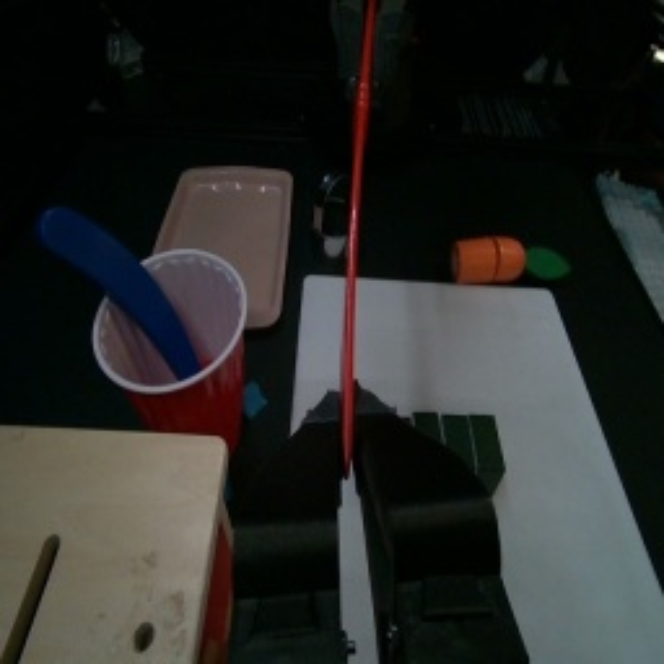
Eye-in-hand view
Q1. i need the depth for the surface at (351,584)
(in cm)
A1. 25.9 centimeters

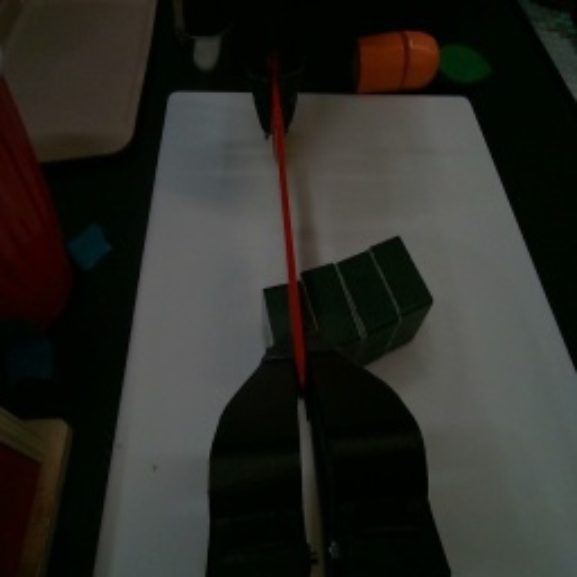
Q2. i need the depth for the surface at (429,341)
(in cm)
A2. 17.8 centimeters

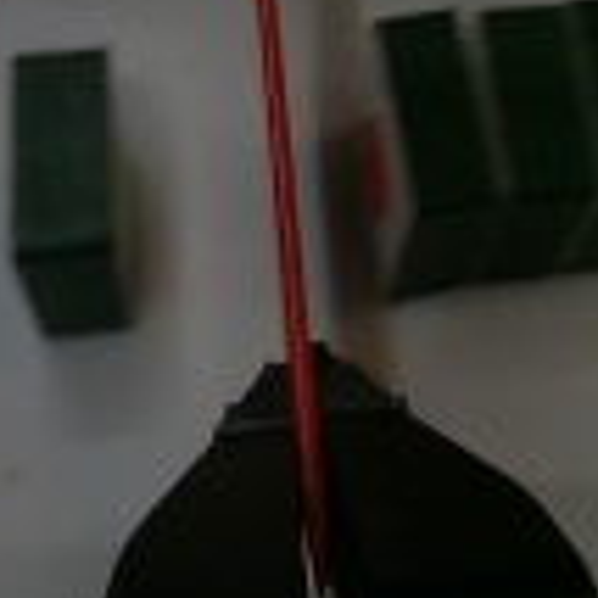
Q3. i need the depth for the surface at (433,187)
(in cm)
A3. 16.5 centimeters

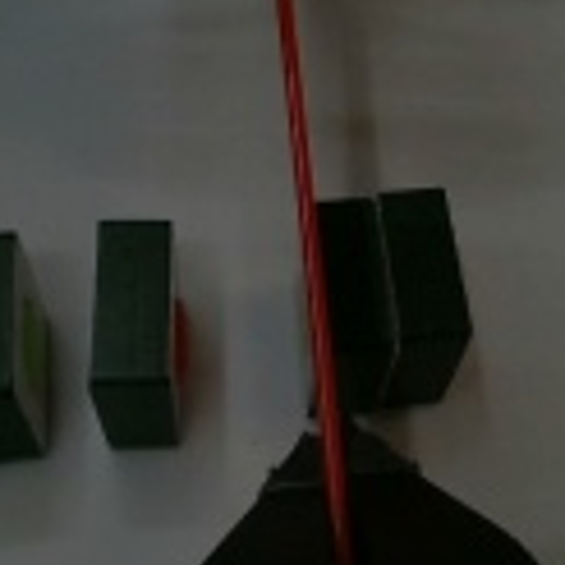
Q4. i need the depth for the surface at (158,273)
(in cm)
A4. 16.5 centimeters

